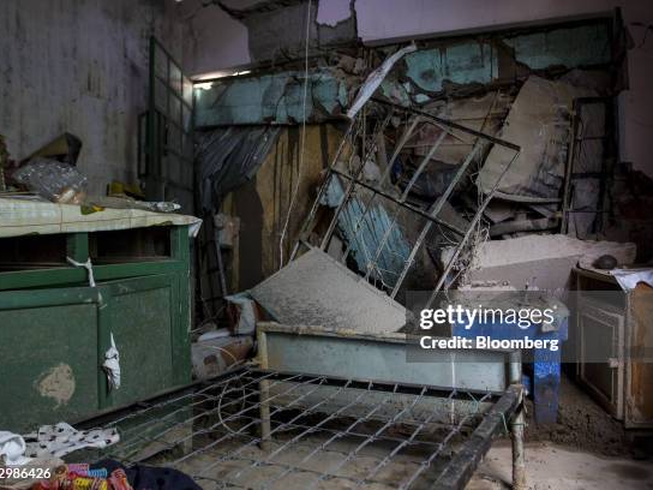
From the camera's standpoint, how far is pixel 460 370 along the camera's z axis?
2973mm

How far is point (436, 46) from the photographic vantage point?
16.9 ft

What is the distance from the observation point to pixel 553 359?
334 centimetres

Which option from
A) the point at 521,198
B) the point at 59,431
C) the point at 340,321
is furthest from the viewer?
the point at 521,198

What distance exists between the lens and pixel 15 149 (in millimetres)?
4076

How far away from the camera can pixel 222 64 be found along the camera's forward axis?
6.06m

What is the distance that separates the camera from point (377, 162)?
5.17 metres

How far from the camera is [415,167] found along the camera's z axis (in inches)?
203

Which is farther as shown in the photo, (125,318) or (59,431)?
(125,318)

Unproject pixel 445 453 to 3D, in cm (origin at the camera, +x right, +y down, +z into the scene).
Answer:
(82, 142, 331)

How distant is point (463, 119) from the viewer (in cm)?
506

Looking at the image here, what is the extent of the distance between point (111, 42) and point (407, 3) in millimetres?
3134

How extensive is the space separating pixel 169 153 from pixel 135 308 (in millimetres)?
2735

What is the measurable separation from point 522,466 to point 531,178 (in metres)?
2.87

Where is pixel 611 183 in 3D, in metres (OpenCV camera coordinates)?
(2.75, -0.60, 4.63)

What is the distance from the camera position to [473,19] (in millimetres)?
4918

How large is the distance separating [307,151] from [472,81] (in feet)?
6.31

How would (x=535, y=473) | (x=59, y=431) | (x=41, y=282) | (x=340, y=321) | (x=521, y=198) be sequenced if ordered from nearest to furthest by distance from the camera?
(x=59, y=431), (x=41, y=282), (x=535, y=473), (x=340, y=321), (x=521, y=198)

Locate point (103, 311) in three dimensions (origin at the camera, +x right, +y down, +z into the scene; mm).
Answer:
(-1207, 362, 2681)

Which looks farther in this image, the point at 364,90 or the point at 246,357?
the point at 364,90

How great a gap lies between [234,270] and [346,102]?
234 centimetres

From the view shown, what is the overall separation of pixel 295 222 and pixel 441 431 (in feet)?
9.87

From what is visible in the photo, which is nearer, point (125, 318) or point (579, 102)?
point (125, 318)
